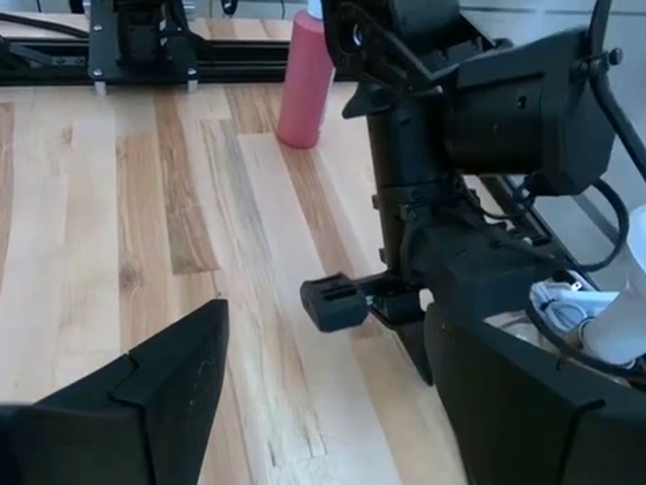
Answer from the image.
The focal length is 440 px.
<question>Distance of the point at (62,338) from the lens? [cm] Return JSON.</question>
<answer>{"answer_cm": 30.6}</answer>
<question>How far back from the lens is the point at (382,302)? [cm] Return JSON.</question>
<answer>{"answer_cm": 30.2}</answer>
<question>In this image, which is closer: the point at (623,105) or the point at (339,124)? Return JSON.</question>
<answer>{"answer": "point at (339,124)"}</answer>
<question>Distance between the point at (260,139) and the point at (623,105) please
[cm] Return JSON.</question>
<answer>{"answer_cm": 304.4}</answer>
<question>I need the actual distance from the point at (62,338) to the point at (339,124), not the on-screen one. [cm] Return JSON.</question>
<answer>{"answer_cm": 38.9}</answer>
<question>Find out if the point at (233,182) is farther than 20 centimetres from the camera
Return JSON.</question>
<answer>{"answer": true}</answer>
